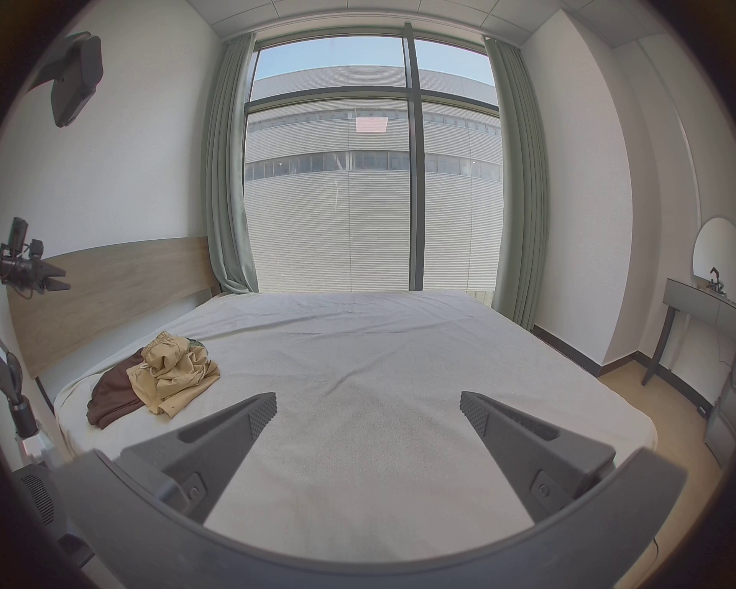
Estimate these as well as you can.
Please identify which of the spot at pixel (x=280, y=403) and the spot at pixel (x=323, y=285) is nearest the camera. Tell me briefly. The spot at pixel (x=280, y=403), it seems.
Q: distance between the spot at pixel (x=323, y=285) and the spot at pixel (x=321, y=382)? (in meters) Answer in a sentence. The distance is about 1.15 m.
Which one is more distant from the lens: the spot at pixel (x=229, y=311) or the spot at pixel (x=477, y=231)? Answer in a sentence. The more distant is the spot at pixel (x=477, y=231).
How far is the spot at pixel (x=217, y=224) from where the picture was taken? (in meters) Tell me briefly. About 1.22 m.
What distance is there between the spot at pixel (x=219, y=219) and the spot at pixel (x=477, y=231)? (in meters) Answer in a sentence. That's roughly 1.98 m.
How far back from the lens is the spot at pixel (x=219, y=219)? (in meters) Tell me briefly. 1.22 m.
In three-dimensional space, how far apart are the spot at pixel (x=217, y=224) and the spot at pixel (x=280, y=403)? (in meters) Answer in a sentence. It comes to 1.44 m.
